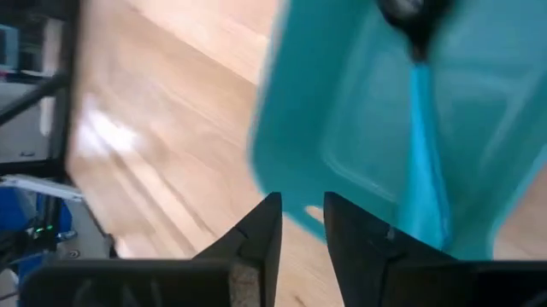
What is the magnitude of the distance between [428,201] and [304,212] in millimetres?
78

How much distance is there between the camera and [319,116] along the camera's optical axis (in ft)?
0.705

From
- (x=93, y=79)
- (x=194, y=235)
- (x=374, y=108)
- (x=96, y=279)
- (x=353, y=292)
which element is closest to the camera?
(x=96, y=279)

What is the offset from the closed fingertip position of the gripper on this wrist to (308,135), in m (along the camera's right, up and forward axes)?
(0.016, 0.034, 0.108)

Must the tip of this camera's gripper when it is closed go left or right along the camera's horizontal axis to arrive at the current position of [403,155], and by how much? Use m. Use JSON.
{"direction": "right", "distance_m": 0.082}

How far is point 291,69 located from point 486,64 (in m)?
0.116

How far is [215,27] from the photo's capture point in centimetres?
30.5

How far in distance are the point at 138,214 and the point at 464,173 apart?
1.508 ft

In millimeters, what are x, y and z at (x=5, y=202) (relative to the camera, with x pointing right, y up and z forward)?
(-3325, -586, 3399)

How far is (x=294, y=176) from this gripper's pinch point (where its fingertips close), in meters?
0.099

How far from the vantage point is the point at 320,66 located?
19.2 cm

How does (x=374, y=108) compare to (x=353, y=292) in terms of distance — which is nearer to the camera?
(x=353, y=292)

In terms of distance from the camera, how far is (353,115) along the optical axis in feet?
0.711

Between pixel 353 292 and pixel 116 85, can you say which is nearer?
pixel 353 292

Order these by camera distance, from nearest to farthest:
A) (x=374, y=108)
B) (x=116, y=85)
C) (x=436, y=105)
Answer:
(x=436, y=105) → (x=374, y=108) → (x=116, y=85)

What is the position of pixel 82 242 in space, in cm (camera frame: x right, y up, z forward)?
(-215.4, -98.2, 308.0)

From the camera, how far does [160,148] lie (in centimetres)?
39.9

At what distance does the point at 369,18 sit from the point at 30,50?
278.7cm

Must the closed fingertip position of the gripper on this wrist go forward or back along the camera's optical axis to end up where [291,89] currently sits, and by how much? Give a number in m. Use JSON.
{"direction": "forward", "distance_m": 0.077}

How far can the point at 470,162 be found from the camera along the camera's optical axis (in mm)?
173

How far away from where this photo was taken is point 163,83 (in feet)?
1.237

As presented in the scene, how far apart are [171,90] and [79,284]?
36.4 centimetres

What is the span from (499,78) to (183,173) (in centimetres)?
33.5

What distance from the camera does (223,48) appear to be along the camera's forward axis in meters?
0.301

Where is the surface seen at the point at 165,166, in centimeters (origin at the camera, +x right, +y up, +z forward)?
(-15.5, -1.6, 39.4)

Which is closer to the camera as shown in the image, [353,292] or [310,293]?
[353,292]

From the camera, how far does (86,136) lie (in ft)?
1.840
